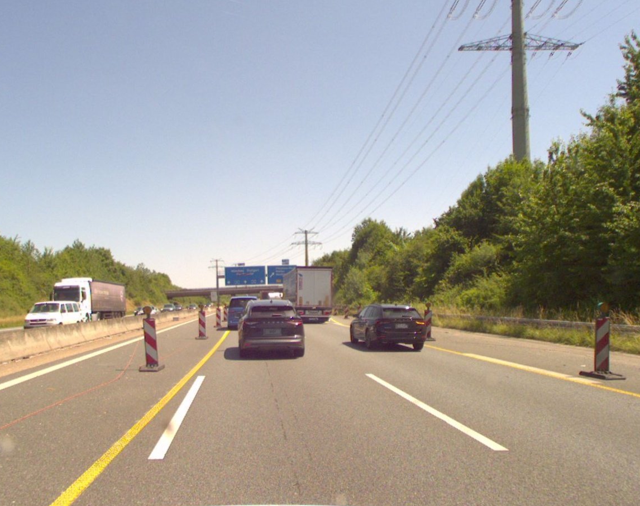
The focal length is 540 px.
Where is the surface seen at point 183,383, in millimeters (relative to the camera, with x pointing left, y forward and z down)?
(2649, 9913, 2460)

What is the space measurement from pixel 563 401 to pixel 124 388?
7.14 m

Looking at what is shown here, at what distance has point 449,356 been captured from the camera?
15.5 meters

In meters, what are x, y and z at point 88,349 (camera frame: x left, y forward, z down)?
(7.83, 17.13, 3.20)

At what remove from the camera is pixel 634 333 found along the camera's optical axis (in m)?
17.7

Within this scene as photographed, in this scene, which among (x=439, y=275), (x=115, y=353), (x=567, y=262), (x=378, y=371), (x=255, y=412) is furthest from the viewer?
(x=439, y=275)

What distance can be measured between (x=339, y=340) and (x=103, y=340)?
9907mm

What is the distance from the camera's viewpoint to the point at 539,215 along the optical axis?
96.8 feet

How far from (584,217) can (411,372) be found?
19.8 m

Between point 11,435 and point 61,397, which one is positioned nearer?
point 11,435

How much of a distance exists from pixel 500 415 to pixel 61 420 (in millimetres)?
5810

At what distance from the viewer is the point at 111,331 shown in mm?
24851

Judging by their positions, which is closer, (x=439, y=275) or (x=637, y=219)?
(x=637, y=219)

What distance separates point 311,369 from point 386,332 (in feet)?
15.0

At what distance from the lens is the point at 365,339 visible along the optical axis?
1812 cm

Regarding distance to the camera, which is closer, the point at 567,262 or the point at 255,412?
the point at 255,412

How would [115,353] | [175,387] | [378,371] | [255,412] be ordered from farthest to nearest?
[115,353], [378,371], [175,387], [255,412]

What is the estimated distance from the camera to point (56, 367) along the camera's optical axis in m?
12.3

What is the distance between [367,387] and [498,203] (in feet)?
130

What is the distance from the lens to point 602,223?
80.5 feet

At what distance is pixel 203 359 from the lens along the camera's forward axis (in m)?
14.1

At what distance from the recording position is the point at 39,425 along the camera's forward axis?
635cm

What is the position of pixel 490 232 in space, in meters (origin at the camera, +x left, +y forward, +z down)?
(-13.71, 47.58, -1.50)
